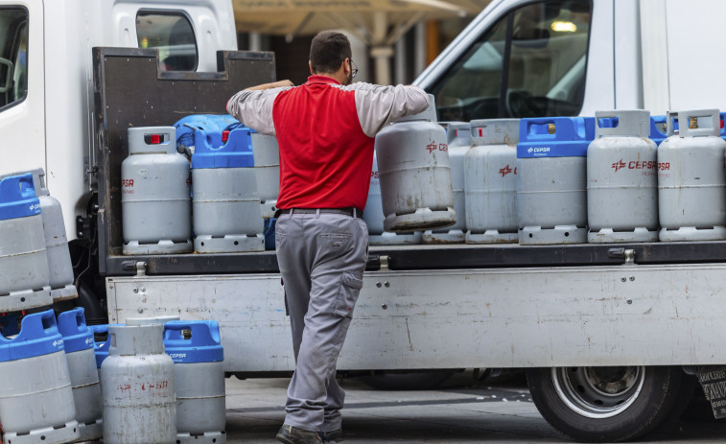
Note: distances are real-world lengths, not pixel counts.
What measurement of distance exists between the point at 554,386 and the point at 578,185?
103 cm

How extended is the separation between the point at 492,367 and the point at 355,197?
1.19 metres

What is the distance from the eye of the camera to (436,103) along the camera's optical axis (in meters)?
17.0

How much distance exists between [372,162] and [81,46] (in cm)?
244

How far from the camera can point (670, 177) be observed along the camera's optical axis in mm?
12078

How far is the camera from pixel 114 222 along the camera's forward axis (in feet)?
43.5

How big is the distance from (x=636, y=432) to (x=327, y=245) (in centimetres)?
192

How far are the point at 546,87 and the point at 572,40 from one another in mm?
452

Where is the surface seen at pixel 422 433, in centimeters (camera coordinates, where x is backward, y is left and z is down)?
(-1363, -32, 115)

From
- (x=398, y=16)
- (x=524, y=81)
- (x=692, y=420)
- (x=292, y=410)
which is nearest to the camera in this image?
(x=292, y=410)

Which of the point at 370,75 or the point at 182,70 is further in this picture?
the point at 370,75

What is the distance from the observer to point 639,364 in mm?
12000

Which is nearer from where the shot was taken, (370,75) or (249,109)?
(249,109)

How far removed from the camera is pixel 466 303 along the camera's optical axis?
12.3 metres

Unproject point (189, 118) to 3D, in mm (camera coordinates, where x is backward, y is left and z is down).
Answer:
(-14062, 971, -579)

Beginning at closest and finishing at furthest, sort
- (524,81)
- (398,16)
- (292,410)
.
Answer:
1. (292,410)
2. (524,81)
3. (398,16)

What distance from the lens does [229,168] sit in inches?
514

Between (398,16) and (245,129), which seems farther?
(398,16)

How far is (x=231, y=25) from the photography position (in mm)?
16328

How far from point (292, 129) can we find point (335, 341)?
103 centimetres

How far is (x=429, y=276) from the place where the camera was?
12.4 meters

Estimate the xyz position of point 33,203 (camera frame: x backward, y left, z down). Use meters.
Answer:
(-11.73, 1.54, -0.08)

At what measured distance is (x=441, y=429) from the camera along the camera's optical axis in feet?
45.9
